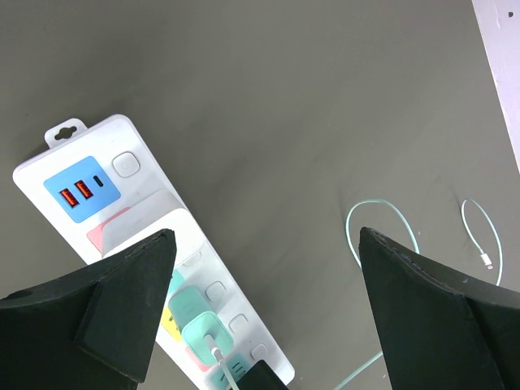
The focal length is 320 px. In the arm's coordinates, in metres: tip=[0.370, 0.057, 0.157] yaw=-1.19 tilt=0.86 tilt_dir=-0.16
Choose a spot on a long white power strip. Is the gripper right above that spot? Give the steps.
Long white power strip: at (100, 186)
Going straight down, the gripper lands at: (183, 195)
Error right in the image ≈ -0.065 m
Error up in the image ≈ 0.016 m
Image right, in the arm's axes = (cos(yaw), sin(yaw)) = (cos(-1.19), sin(-1.19)) = (0.372, -0.928)
Image up, in the arm's axes = (-sin(yaw), cos(yaw)) = (0.928, 0.372)
Move = error right · image right + error up · image up = -0.065 · (0.372, -0.928) + 0.016 · (0.928, 0.372) = (-0.009, 0.066) m
New position = tip + move = (0.370, 0.057) + (-0.009, 0.066) = (0.361, 0.123) m
Distance to move = √((-0.009)² + 0.066²) = 0.067 m
Lined up (within 0.02 m)? 0.067 ≥ 0.02, so no
